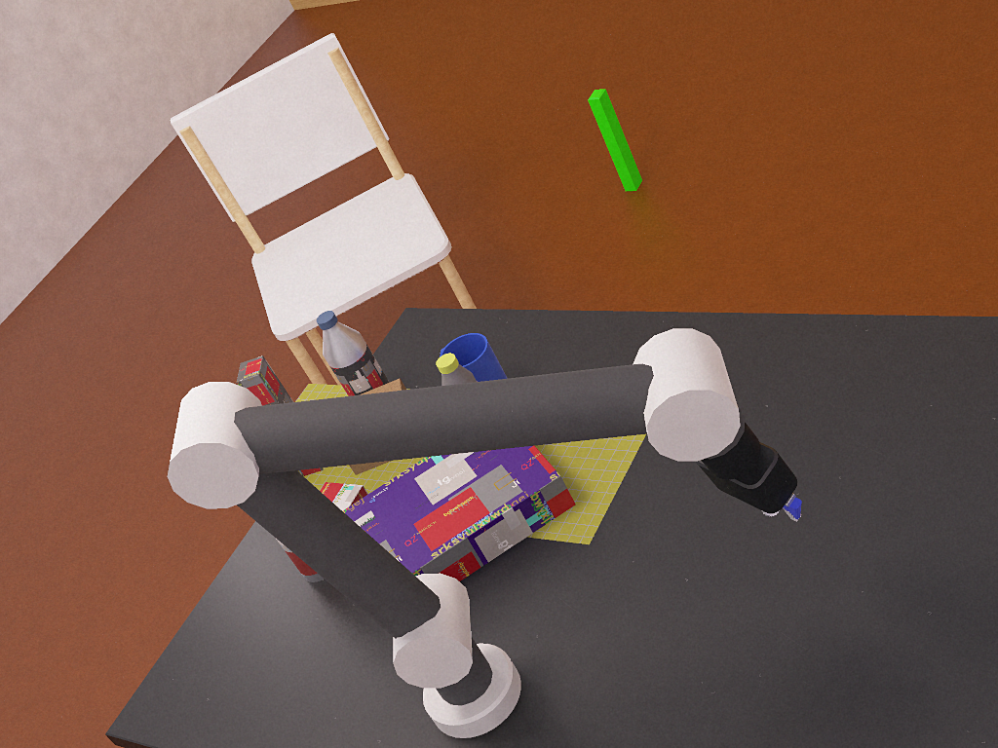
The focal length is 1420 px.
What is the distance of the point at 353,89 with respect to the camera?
326.3 cm

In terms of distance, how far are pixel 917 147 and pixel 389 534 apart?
2098 mm

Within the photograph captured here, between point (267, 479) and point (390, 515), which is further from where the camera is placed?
point (390, 515)

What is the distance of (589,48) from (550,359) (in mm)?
2607

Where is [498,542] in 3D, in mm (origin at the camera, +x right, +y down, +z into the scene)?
(-1, 226, 1896)

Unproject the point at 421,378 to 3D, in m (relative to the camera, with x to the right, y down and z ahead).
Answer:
(-0.124, 0.007, 2.278)

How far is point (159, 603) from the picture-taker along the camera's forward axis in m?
3.330

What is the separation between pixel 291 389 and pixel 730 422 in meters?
2.543

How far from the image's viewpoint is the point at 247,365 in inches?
83.00

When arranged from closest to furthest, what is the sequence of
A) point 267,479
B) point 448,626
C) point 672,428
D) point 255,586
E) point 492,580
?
point 672,428, point 267,479, point 448,626, point 492,580, point 255,586

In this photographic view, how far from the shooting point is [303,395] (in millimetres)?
2373

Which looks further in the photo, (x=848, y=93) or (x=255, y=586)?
(x=848, y=93)

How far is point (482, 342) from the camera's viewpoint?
2.131 meters

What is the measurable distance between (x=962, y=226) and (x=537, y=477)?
1.705m

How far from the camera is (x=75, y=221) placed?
4994 millimetres

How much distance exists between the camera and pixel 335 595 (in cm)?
197.6

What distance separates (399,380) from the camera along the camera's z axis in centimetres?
219.5

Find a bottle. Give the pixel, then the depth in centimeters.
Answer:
(349, 356), 216.9 centimeters
